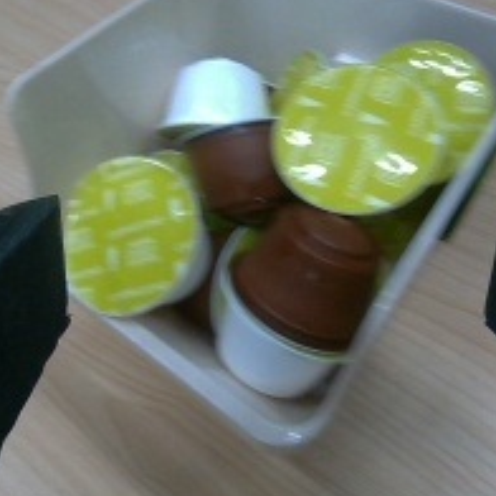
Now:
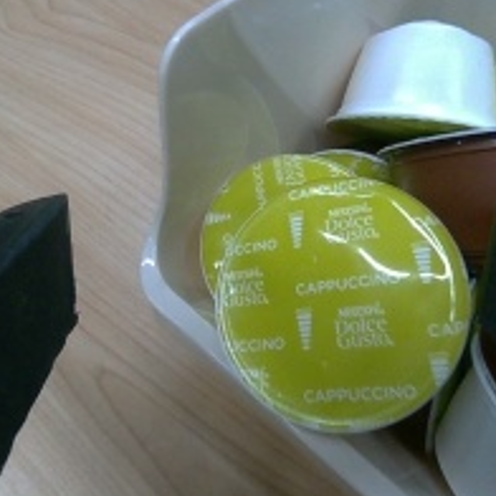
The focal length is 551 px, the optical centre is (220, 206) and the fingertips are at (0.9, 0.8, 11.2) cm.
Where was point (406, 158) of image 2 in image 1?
[190, 149]
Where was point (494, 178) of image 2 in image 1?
[231, 155]
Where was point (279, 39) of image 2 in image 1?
[114, 72]
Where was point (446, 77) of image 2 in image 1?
[227, 95]
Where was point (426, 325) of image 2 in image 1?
[174, 244]
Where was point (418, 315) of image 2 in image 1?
[171, 239]
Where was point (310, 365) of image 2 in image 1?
[114, 279]
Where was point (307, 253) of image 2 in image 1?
[115, 212]
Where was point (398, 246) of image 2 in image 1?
[163, 200]
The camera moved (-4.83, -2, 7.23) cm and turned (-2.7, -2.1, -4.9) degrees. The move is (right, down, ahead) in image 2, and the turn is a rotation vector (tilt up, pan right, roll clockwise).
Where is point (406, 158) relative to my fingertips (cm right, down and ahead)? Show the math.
Match in image 1: (190, 149)
Lens distortion: small
Without the rotation = (190, 149) rotated by (2.7, 2.1, 4.9) degrees = (216, 121)
Disparity in x = 216 - 406 = -190 px
Pixels from centre = 216 - 220 = -4 px
Depth = (focal length * move right - pixels from centre * move ahead) / disparity = (551 * (-4.83) - (-4) * 7.23) / (-190) = (-2661.33 - (-28.92)) / (-190) = -2632.41 / (-190) = 13.9 cm
Right of the camera = (x - centre x) * depth / focal length = (406 - 220) * 13.9 / 551 = 4.7 cm
Down from the camera = (y - centre y) * depth / focal length = (158 - 206) * 13.9 / 551 = -1.2 cm
From the fingertips = (right, down, depth) - fingertips = (4.7, -1.2, 13.9) - (0.9, 0.8, 11.2) = (3.8, -2.0, 2.7) cm
Between the fingers? no
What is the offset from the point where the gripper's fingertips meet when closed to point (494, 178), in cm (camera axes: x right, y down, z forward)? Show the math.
Match in image 1: (231, 155)
Lens distortion: small
Without the rotation = (231, 155) rotated by (2.7, 2.1, 4.9) degrees = (257, 131)
Disparity in x = 257 - 494 = -237 px
Pixels from centre = 257 - 220 = 37 px
Depth = (focal length * move right - pixels from centre * move ahead) / disparity = (551 * (-4.83) - 37 * 7.23) / (-237) = (-2661.33 - 267.51) / (-237) = -2928.84 / (-237) = 12.4 cm
Right of the camera = (x - centre x) * depth / focal length = (494 - 220) * 12.4 / 551 = 6.2 cm
Down from the camera = (y - centre y) * depth / focal length = (178 - 206) * 12.4 / 551 = -0.6 cm
From the fingertips = (right, down, depth) - fingertips = (6.2, -0.6, 12.4) - (0.9, 0.8, 11.2) = (5.3, -1.4, 1.2) cm
Between the fingers? no
